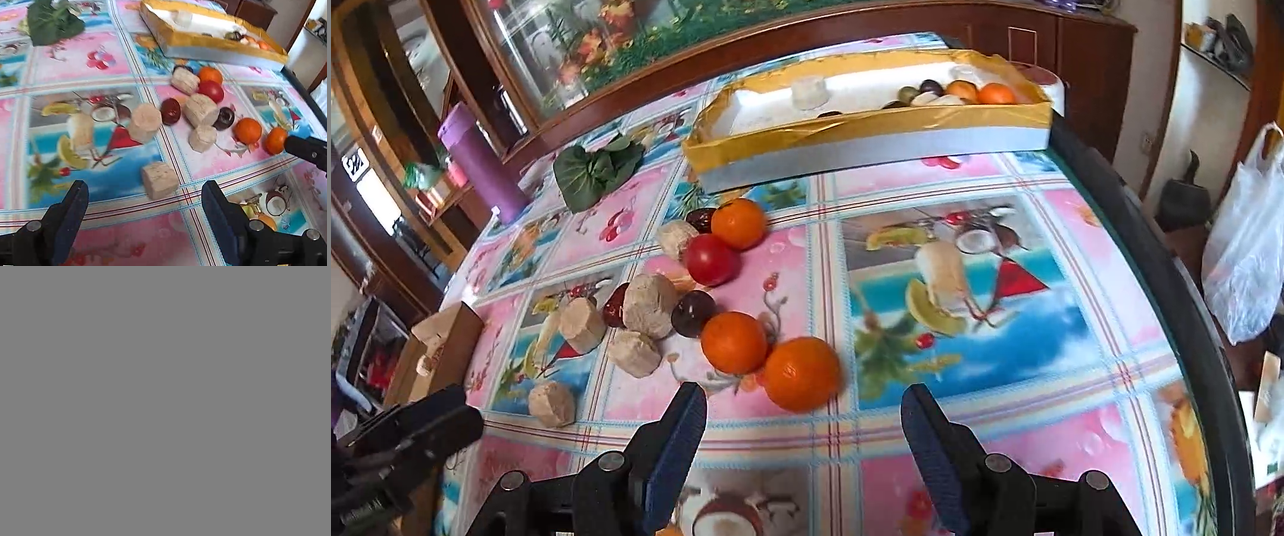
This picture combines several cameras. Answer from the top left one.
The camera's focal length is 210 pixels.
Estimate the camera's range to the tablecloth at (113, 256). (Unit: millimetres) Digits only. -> 129
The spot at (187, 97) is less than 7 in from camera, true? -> no
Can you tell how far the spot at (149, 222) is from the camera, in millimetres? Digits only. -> 152
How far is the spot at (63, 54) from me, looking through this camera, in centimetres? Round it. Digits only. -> 25
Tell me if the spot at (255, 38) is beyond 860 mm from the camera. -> no
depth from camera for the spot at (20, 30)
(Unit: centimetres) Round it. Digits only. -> 27
